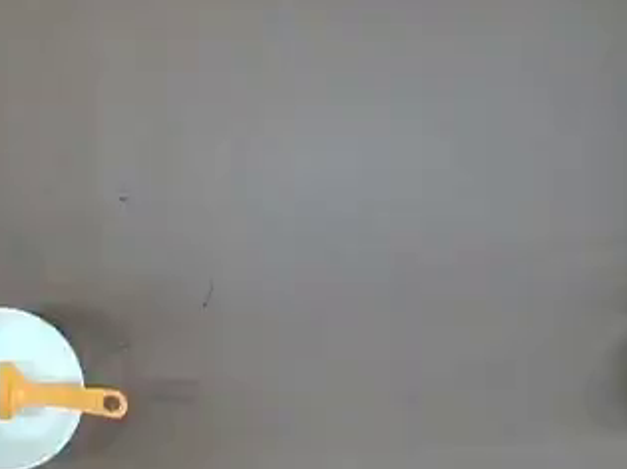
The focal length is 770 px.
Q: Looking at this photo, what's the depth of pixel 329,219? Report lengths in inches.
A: It's about 23.4in away.
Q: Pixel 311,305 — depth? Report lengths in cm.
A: Pixel 311,305 sits about 59.5cm away.
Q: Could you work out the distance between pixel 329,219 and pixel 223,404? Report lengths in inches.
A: Best guess: 6.5in.
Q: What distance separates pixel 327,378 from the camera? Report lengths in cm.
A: Its depth is about 59.7cm.
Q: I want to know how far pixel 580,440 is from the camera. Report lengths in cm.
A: The camera is 62.3cm from pixel 580,440.
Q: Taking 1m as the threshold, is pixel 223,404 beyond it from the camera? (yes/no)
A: no
